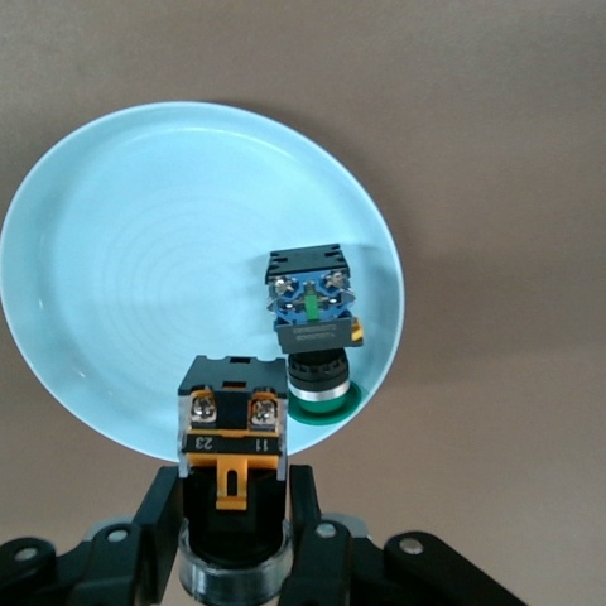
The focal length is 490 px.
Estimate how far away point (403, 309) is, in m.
0.216
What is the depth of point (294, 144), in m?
0.192
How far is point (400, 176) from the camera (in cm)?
20.9
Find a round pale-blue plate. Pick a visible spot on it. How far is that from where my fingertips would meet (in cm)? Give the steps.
Where the fingertips would meet: pixel (235, 493), depth: about 16.4 cm
Round pale-blue plate: pixel (143, 227), depth: about 22.4 cm
Ahead = object depth - fingertip depth = 22.4 - 16.4 = 6.0 cm
Right of the fingertips: about -4.6 cm
Down from the fingertips: about -9.9 cm
Total distance = sqrt(ahead^2 + right^2 + down^2) = sqrt(6.0^2 + (-4.6)^2 + (-9.9)^2) = 12.5 cm
